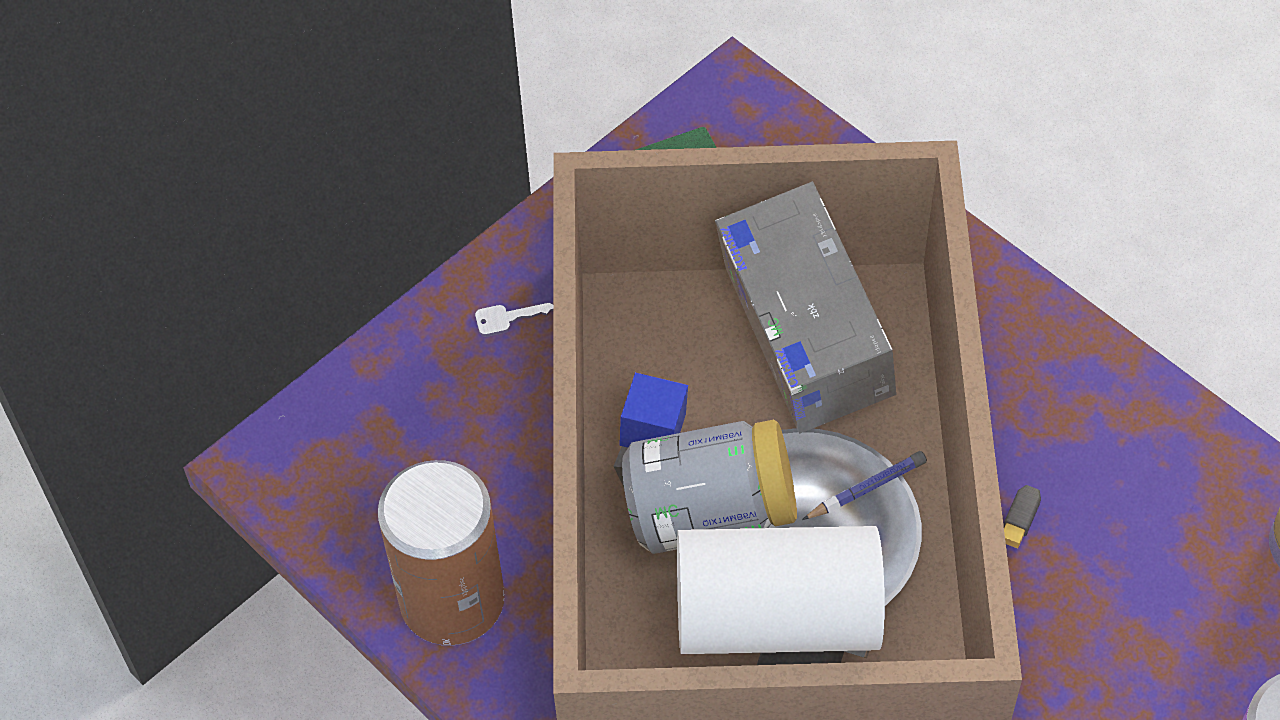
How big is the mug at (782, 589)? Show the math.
True size ≈ 11.2 cm
Edge pixels: (678, 592), (883, 587)
Size in pixels = √((883 - 678)² + (592 - 587)²) = 205 px
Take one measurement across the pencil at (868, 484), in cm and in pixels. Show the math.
True size ≈ 8.7 cm
Edge pixels: (802, 519), (924, 455)
Size in pixels = √((924 - 802)² + (519 - 455)²) = 138 px
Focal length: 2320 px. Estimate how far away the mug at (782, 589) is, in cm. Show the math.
Distance = focal length × true size / size in pixels = 2320 × 11.2 / 205 = 126.8 cm
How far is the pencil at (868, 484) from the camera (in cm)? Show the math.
Distance = focal length × true size / size in pixels = 2320 × 8.7 / 138 = 146.3 cm
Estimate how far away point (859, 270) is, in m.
1.584
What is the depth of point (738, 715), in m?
1.321
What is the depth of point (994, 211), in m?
2.512
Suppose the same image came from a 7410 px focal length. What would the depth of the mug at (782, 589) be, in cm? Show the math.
Distance = focal length × true size / size in pixels = 7410 × 11.2 / 205 = 404.8 cm
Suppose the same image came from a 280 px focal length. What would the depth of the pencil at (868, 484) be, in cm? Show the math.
Distance = focal length × true size / size in pixels = 280 × 8.7 / 138 = 17.7 cm
